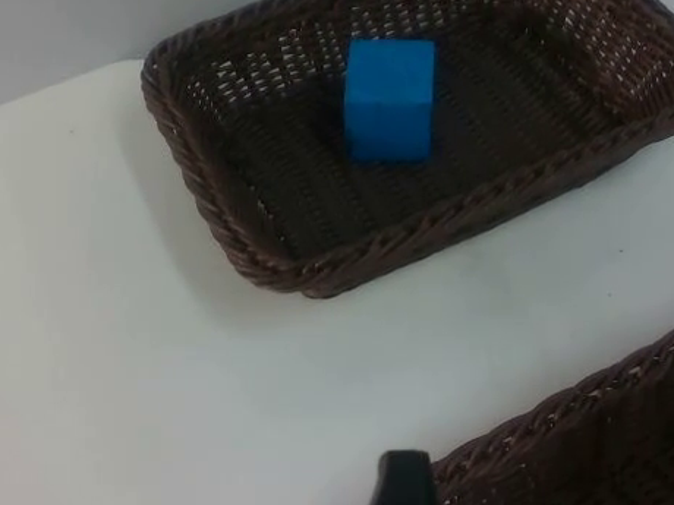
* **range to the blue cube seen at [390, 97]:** 49.4 cm.
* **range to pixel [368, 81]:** 50.1 cm.
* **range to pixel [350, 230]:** 51.3 cm.
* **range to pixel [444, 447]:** 45.9 cm.
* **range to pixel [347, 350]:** 49.1 cm.
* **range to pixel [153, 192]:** 55.7 cm.
